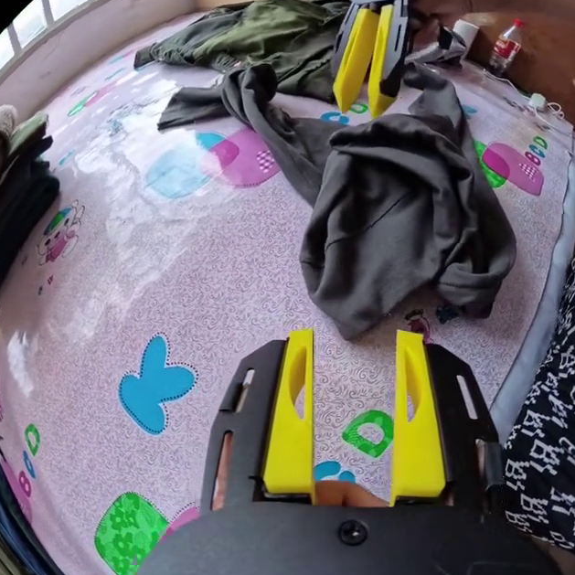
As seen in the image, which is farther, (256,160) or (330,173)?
(256,160)

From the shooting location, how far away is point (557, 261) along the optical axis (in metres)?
0.275

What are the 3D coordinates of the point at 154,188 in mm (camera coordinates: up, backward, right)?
(170, -405, -227)

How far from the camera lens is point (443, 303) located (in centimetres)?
27.4

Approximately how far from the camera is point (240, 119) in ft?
1.472

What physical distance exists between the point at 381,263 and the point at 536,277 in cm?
26.4

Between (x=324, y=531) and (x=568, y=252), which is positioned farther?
(x=568, y=252)

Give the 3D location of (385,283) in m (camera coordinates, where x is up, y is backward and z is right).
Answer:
(0.006, -0.263, 0.104)

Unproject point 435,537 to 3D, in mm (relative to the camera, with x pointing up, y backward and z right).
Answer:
(-52, -30, 29)

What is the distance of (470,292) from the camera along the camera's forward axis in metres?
0.233

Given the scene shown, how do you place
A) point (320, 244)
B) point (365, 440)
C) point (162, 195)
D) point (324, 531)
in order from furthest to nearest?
point (162, 195), point (320, 244), point (365, 440), point (324, 531)

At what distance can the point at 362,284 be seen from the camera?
0.269 m

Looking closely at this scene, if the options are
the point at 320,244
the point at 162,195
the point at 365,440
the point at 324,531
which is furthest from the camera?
the point at 162,195

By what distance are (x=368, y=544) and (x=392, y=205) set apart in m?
0.320

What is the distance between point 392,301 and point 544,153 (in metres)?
0.665

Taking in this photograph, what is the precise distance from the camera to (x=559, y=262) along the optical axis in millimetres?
273

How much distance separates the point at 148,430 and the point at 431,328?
1.174ft

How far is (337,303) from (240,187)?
235mm

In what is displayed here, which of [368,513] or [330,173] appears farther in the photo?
[330,173]

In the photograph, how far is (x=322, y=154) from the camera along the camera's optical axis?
1.228 feet

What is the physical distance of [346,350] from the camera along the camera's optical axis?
10.38 inches

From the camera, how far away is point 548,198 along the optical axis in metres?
0.333

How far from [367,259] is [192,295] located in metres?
0.213
